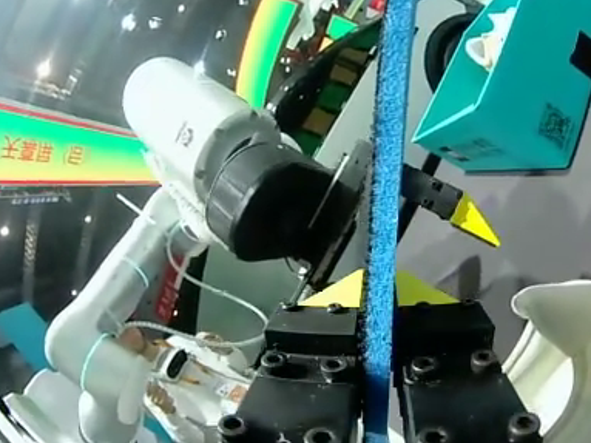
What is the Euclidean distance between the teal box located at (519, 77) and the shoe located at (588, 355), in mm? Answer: 300 millimetres
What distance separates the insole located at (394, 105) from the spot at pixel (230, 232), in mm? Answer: 126 millimetres
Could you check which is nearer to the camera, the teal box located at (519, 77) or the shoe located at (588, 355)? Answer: the shoe
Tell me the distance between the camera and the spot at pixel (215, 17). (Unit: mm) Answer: 6066 millimetres
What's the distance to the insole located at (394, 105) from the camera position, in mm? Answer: 63 millimetres
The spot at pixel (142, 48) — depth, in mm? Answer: 5218 millimetres
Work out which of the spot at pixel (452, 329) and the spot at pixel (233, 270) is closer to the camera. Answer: the spot at pixel (452, 329)
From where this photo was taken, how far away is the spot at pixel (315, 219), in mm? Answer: 219 millimetres
